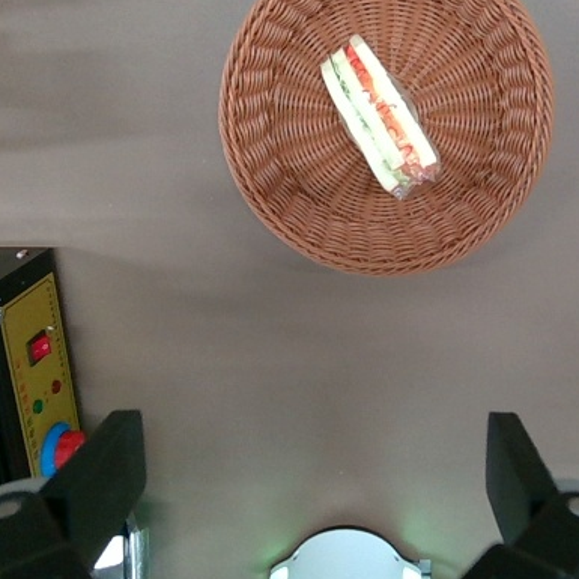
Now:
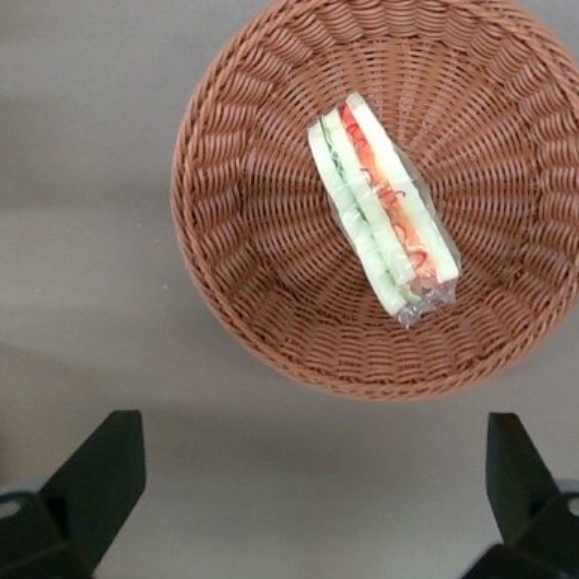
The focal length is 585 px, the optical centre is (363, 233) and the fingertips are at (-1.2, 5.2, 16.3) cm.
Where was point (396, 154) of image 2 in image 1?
[389, 78]
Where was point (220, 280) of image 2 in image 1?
[257, 185]
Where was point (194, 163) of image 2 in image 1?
[236, 93]
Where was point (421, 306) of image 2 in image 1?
[410, 185]
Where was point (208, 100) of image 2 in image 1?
[245, 43]
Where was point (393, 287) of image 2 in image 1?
[389, 172]
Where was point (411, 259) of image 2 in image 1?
[401, 151]
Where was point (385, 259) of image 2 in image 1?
[383, 152]
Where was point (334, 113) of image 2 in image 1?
[340, 51]
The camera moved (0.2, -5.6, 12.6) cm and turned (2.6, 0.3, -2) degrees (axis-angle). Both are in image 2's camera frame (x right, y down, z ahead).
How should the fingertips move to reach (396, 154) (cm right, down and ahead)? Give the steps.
In image 1: (389, 78)
Lens distortion: small
Corrected for the turn = (389, 78) rotated by (-2.6, -0.3, 2) degrees = (391, 107)
Shift in y = 107 - 154 = -47 px
Pixels from centre = 107 - 233 = -126 px
Depth = (focal length × move down - pixels from centre × move ahead) / shift = (585 × (-5.6) - (-126) × 12.6) / (-47) = (-3276 - (-1587.6)) / (-47) = -1688.4 / (-47) = 35.9 cm
Right of the camera = (x - centre x) × depth / focal length = (396 - 363) × 35.9 / 585 = 2.0 cm
Down from the camera = (y - centre y) × depth / focal length = (154 - 233) × 35.9 / 585 = -4.8 cm
From the fingertips = (right, down, depth) - fingertips = (2.0, -4.8, 35.9) - (-1.2, 5.2, 16.3) = (3.2, -10.0, 19.6) cm
Would the fingertips close on that exact spot? no
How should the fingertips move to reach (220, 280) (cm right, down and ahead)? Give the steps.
In image 1: (257, 185)
Lens distortion: small
Corrected for the turn = (257, 185) rotated by (-2.6, -0.3, 2) degrees = (255, 208)
Shift in y = 208 - 280 = -72 px
Pixels from centre = 208 - 233 = -25 px
Depth = (focal length × move down - pixels from centre × move ahead) / shift = (585 × (-5.6) - (-25) × 12.6) / (-72) = (-3276 - (-315)) / (-72) = -2961 / (-72) = 41.1 cm
Right of the camera = (x - centre x) × depth / focal length = (220 - 363) × 41.1 / 585 = -10.0 cm
Down from the camera = (y - centre y) × depth / focal length = (280 - 233) × 41.1 / 585 = 3.3 cm
From the fingertips = (right, down, depth) - fingertips = (-10.0, 3.3, 41.1) - (-1.2, 5.2, 16.3) = (-8.8, -1.9, 24.8) cm
Would the fingertips close on that exact spot? no
